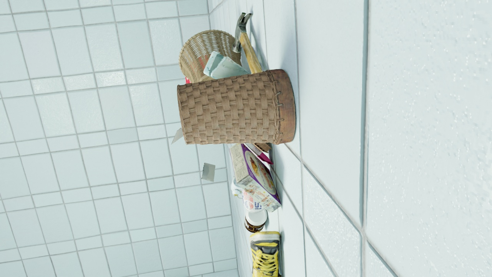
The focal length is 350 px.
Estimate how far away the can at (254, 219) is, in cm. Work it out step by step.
Edge pixels: (255, 211), (255, 232)
Physical size: about 7.0 cm
Size in the image = 232 - 211 = 21 px
Distance = focal length * physical size / size in the image = 350 * 7.0 / 21 = 116.7 cm
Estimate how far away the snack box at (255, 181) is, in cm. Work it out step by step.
Edge pixels: (229, 151), (280, 206)
Physical size: about 19.4 cm
Size in the image = sqrt((280 - 229)^2 + (206 - 151)^2) = 75 px
Distance = focal length * physical size / size in the image = 350 * 19.4 / 75 = 90.5 cm
